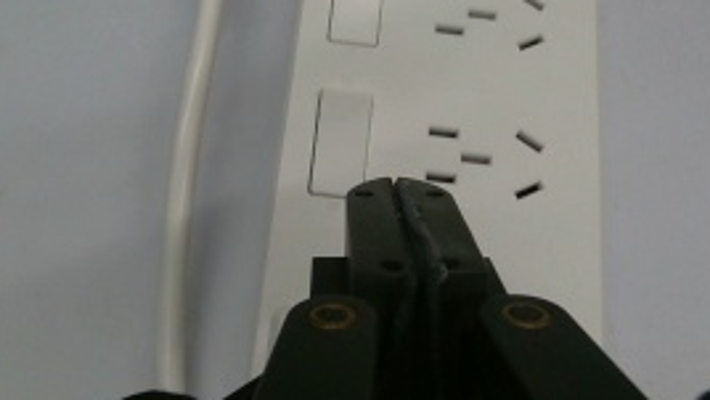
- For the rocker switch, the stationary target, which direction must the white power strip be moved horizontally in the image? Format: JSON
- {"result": "left"}
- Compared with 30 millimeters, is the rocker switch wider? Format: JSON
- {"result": false}
